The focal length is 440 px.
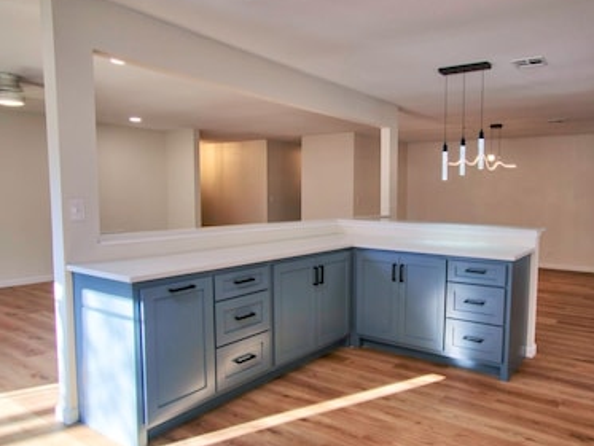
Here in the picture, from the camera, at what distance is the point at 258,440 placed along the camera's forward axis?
8.02ft

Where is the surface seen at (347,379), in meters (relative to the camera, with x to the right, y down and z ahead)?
(0.39, 1.15, 3.15)

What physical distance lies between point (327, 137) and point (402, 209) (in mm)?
2485

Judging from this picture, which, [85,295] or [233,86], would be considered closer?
[85,295]

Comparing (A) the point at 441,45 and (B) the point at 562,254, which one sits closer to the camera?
(A) the point at 441,45

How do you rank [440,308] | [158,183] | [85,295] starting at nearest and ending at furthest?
[85,295] → [440,308] → [158,183]

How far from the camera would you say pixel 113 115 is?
6989 mm

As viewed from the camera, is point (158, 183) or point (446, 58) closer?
point (446, 58)

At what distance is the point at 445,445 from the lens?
2245 millimetres

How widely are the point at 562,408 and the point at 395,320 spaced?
4.47 ft

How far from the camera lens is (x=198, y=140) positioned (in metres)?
8.28

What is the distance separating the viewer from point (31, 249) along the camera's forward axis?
22.8 feet

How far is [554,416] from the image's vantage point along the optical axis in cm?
243

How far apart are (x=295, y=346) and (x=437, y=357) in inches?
44.9

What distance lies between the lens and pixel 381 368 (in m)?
3.31

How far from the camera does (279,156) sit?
939 cm

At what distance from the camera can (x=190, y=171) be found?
327 inches

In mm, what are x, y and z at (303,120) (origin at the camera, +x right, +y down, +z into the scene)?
(149, -1506, 6495)

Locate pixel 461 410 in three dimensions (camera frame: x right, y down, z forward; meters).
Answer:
(1.05, 1.19, 2.60)

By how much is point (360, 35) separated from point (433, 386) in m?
2.53

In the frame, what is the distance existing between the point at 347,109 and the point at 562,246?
201 inches

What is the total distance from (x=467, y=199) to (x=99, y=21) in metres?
7.14

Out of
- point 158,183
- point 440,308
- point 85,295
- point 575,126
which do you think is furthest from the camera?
point 158,183
